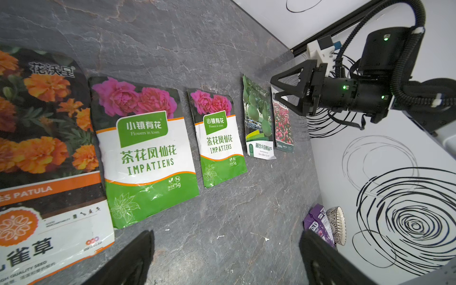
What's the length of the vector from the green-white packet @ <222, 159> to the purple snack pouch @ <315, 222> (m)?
approximately 0.410m
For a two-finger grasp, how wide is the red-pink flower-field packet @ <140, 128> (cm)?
approximately 10.0cm
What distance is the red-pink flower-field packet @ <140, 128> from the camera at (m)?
approximately 0.185m
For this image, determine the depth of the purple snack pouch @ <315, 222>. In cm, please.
approximately 49.1cm
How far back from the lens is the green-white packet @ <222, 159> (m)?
approximately 0.273m
